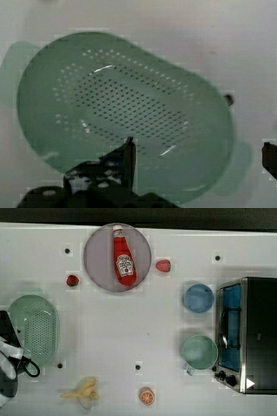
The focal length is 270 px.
Report the point-to-point distance between the spot at pixel (218, 32) and the spot at pixel (223, 12). Report lengths in metres. Leave out the unit. -> 0.024
From where this photo was taken, how far away is the spot at pixel (223, 12)? Report lengths in metres. Leave out the unit. -> 0.322
If you stretched a string from the spot at pixel (219, 9) straight to the spot at pixel (10, 35), how long would it be? Report lengths in metres. Leave out the unit. -> 0.241
